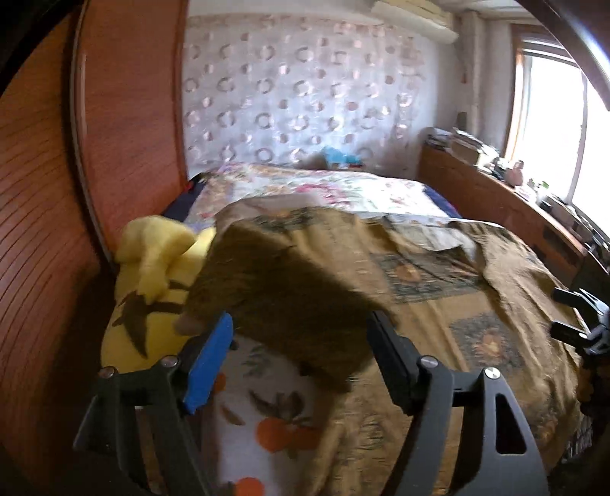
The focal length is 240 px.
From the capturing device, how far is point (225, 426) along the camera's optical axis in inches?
5.12

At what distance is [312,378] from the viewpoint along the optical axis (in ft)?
0.55

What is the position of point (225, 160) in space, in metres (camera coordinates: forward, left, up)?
(1.836, 0.623, 0.822)

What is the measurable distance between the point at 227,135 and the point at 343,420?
2.03 metres

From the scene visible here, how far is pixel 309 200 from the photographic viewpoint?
0.34m

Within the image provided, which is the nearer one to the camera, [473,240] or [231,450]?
[231,450]

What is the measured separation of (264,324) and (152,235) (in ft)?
0.97

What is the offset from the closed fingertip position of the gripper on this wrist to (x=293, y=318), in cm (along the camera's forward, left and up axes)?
(5.8, 0.3, -1.6)

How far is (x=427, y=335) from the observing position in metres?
0.20

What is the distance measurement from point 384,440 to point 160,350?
0.884ft

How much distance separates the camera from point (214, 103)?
1524 mm

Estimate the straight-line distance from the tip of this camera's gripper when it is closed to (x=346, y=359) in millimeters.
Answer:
67

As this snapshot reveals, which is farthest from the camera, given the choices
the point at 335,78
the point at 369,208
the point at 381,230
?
the point at 335,78

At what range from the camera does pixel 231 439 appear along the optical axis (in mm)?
122

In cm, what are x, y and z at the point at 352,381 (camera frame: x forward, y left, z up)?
(15.5, -4.0, -9.3)

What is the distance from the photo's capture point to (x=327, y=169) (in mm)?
1844

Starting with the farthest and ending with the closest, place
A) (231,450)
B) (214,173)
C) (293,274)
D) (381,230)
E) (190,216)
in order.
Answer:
(214,173) → (190,216) → (381,230) → (293,274) → (231,450)

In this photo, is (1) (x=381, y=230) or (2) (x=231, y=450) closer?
(2) (x=231, y=450)

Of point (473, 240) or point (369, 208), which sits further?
point (369, 208)

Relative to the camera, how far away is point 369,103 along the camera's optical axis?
1.64 meters

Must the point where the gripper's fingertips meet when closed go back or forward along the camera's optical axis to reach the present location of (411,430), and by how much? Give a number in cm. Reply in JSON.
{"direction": "back", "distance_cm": 8.7}

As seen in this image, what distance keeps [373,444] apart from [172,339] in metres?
0.26

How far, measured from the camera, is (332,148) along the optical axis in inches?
73.85

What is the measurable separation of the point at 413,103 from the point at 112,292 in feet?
8.01

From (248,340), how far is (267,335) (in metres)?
0.02

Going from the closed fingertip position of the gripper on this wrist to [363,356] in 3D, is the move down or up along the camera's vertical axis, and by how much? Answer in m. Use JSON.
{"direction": "down", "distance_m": 0.040}

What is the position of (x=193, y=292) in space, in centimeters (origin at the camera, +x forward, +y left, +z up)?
(22.0, 10.6, -3.6)
